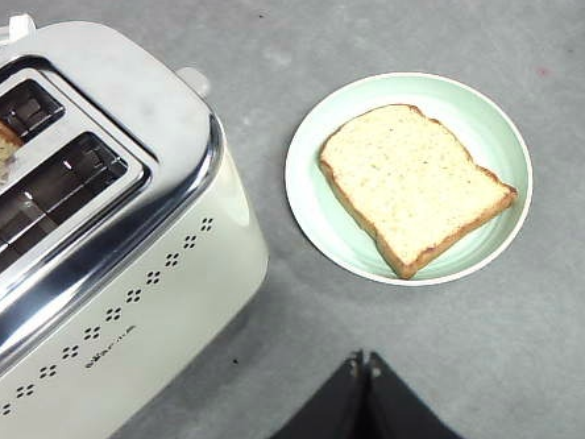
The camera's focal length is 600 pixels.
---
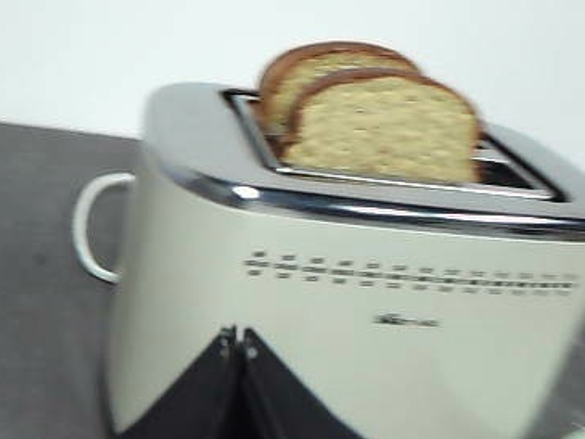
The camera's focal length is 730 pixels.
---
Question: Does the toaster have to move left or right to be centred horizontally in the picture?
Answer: left

